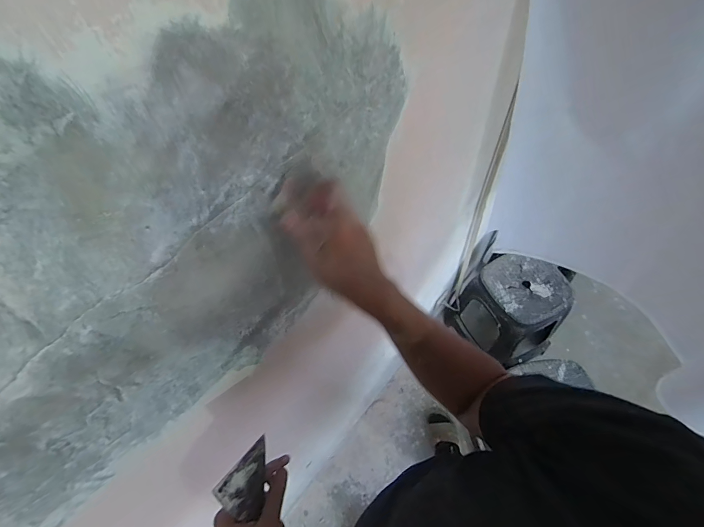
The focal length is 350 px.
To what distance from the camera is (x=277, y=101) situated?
0.291 metres

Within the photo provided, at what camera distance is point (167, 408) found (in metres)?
0.397

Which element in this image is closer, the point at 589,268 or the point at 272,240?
the point at 272,240

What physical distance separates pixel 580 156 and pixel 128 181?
807 millimetres

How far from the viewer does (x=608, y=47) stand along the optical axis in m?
0.544

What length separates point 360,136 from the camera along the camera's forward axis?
41.1cm

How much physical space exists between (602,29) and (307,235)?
1.876ft

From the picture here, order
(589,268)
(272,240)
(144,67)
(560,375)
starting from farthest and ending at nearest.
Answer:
(560,375) → (589,268) → (272,240) → (144,67)

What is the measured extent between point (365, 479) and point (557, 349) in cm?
108.1

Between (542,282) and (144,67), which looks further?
(542,282)

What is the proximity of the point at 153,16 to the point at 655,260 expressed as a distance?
0.915m

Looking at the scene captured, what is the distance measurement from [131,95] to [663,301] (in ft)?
3.211

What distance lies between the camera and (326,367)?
1399 millimetres

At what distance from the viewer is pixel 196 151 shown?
257 millimetres

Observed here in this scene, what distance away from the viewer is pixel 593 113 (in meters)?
0.638

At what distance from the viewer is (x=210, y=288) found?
0.347 m

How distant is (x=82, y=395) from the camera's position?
293 millimetres

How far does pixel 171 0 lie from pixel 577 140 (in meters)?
0.757

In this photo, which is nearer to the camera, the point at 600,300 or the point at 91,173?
the point at 91,173

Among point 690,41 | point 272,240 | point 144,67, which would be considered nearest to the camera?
point 144,67

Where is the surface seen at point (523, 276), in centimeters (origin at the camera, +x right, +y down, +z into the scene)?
(66.8, 5.0, 135.8)

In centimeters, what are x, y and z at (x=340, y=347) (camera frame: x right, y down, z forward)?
(-4.9, 35.0, 145.3)

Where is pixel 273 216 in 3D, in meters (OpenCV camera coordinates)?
(-0.081, -0.048, 0.360)
